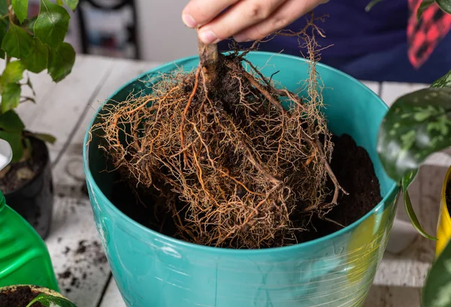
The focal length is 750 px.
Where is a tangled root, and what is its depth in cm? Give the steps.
Position in the image: (225, 153)
Edge pixels: (104, 112), (343, 191)
Apparent span = √((343 - 104)² + (191 - 112)²) = 252 px
Actual span ≈ 21.6 cm
Depth = focal length × actual span / apparent span = 750 × 21.6 / 252 = 64.3 cm
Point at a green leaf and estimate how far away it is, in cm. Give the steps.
Position in the image: (410, 206)
Edge pixels: (404, 176), (425, 237)
Apparent span = √((425 - 404)² + (237 - 176)²) = 65 px
Actual span ≈ 5.0 cm
Depth = focal length × actual span / apparent span = 750 × 5.0 / 65 = 57.7 cm
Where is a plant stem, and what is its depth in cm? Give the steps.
Position in the image: (209, 62)
Edge pixels: (207, 44), (210, 88)
Apparent span = √((210 - 207)² + (88 - 44)²) = 44 px
Actual span ≈ 3.6 cm
Depth = focal length × actual span / apparent span = 750 × 3.6 / 44 = 61.4 cm
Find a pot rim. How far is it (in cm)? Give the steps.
Position in the image: (225, 250)
Edge pixels: (85, 168), (396, 184)
Apparent span = √((396 - 85)² + (184 - 168)²) = 311 px
Actual span ≈ 24.6 cm
Depth = focal length × actual span / apparent span = 750 × 24.6 / 311 = 59.3 cm
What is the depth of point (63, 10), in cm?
67.6
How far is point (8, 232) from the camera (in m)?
0.705
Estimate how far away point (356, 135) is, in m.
0.735
